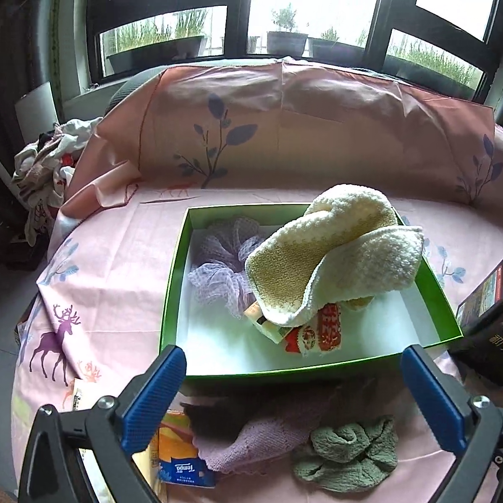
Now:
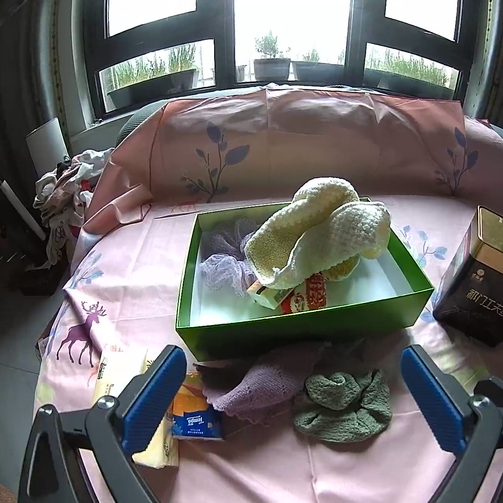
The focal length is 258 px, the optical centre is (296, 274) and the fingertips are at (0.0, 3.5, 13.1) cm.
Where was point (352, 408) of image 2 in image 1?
[358, 459]
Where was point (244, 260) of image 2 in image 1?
[242, 273]
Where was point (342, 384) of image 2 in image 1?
[352, 442]
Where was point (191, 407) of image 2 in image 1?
[180, 453]
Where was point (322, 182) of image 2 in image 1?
[353, 192]
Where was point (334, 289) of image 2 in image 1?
[350, 323]
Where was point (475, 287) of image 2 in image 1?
[501, 333]
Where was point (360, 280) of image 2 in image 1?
[375, 308]
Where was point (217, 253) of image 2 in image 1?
[210, 260]
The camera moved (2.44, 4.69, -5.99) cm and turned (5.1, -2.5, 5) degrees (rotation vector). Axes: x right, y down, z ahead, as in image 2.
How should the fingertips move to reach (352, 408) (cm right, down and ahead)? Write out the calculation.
Same point in image 1: (358, 459)
Lens distortion: too large to triangulate
Depth by eye ≈ 23.3 cm
Right of the camera ≈ 5.7 cm
Down from the camera ≈ 13.7 cm
From the fingertips = (right, down, depth) − fingertips = (5.7, 13.7, 23.3) − (0.0, 3.5, 13.1) = (5.7, 10.2, 10.2) cm
Is that point where the fingertips would close? no
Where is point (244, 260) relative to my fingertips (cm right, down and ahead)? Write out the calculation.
Same point in image 1: (242, 273)
Lens distortion: small
Corrected for the turn = (242, 273) rotated by (-5.1, 2.5, -5) degrees = (255, 300)
Disparity in y = 300 − 260 = 40 px
Pixels from centre = 300 − 274 = 26 px
Depth = (focal length × move down − pixels from centre × move ahead) / disparity = (258 × 4.69 − 26 × (-5.99)) / 40 = (1210.02 − (-155.74)) / 40 = 1365.76 / 40 = 34.1 cm
Right of the camera = (x − centre x) × depth / focal length = (244 − 296) × 34.1 / 258 = -6.9 cm
Down from the camera = (y − centre y) × depth / focal length = (260 − 274) × 34.1 / 258 = -1.9 cm
From the fingertips = (right, down, depth) − fingertips = (-6.9, -1.9, 34.1) − (0.0, 3.5, 13.1) = (-6.9, -5.4, 21.0) cm
Is that point where the fingertips would close? no
